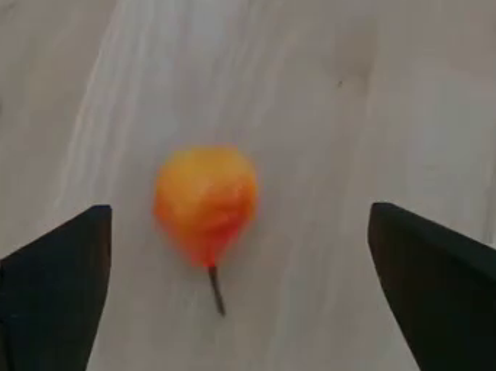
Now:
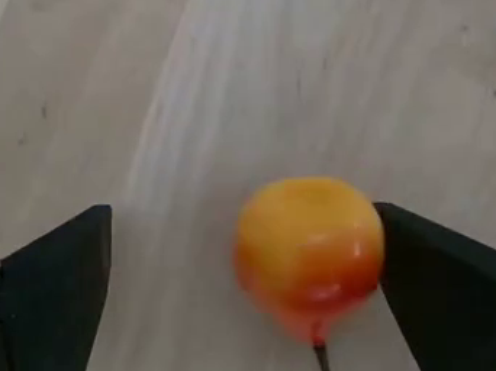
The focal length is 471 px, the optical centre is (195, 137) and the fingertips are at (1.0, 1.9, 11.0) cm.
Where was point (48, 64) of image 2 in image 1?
[1, 70]
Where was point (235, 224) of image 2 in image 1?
[149, 188]
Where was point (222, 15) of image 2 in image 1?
[136, 30]
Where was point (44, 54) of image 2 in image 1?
out of view
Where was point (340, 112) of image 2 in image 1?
[227, 100]
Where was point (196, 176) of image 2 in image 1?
[118, 153]
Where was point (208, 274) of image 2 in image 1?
[128, 226]
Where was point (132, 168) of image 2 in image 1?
[68, 153]
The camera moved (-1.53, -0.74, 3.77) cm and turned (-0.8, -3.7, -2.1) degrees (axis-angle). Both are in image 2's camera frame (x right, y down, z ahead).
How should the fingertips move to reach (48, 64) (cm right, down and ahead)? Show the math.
Same point in image 1: (1, 70)
Lens distortion: small
Without the rotation = (1, 70) rotated by (0.8, 3.7, 2.1) degrees = (38, 59)
Parallax in x = 38 - 48 = -10 px
Pixels from centre = 38 - 195 = -157 px
Depth = (focal length × move right - pixels from centre × move ahead) / parallax = (471 × (-1.53) - (-157) × 3.77) / (-10) = (-720.63 - (-591.89)) / (-10) = -128.74 / (-10) = 12.9 cm
Right of the camera = (x - centre x) × depth / focal length = (48 - 195) × 12.9 / 471 = -4.0 cm
Down from the camera = (y - centre y) × depth / focal length = (64 - 137) × 12.9 / 471 = -2.0 cm
From the fingertips = (right, down, depth) - fingertips = (-4.0, -2.0, 12.9) - (1.0, 1.9, 11.0) = (-5.0, -3.9, 1.9) cm
Is that point where the fingertips would close? no
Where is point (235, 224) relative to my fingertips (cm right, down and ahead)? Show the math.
Same point in image 1: (149, 188)
Lens distortion: small
Without the rotation = (149, 188) rotated by (0.8, 3.7, 2.1) degrees = (178, 180)
Parallax in x = 178 - 235 = -57 px
Pixels from centre = 178 - 195 = -17 px
Depth = (focal length × move right - pixels from centre × move ahead) / parallax = (471 × (-1.53) - (-17) × 3.77) / (-57) = (-720.63 - (-64.09)) / (-57) = -656.54 / (-57) = 11.5 cm
Right of the camera = (x - centre x) × depth / focal length = (235 - 195) × 11.5 / 471 = 1.0 cm
Down from the camera = (y - centre y) × depth / focal length = (224 - 137) × 11.5 / 471 = 2.1 cm
From the fingertips = (right, down, depth) - fingertips = (1.0, 2.1, 11.5) - (1.0, 1.9, 11.0) = (0.0, 0.2, 0.5) cm
Is that point where the fingertips would close? yes
